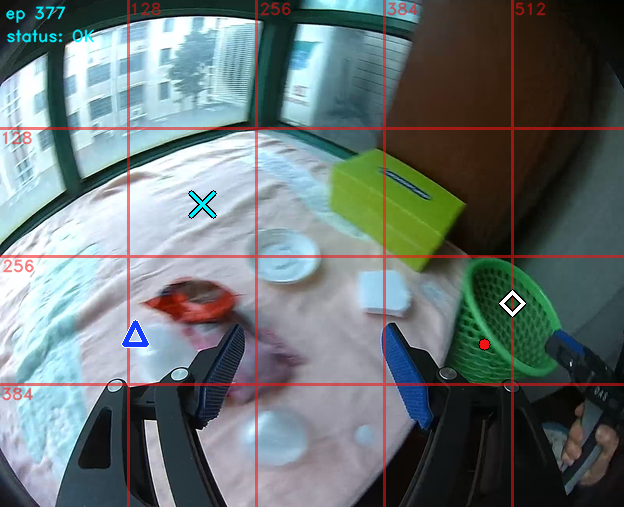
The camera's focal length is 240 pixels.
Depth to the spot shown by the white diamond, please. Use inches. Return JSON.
{"value_in": 15.6}
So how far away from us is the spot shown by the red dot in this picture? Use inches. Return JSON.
{"value_in": 10.8}
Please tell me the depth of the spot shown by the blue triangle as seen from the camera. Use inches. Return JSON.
{"value_in": 8.6}
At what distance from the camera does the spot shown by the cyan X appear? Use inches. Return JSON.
{"value_in": 15.2}
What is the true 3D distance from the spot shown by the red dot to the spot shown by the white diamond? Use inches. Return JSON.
{"value_in": 9.3}
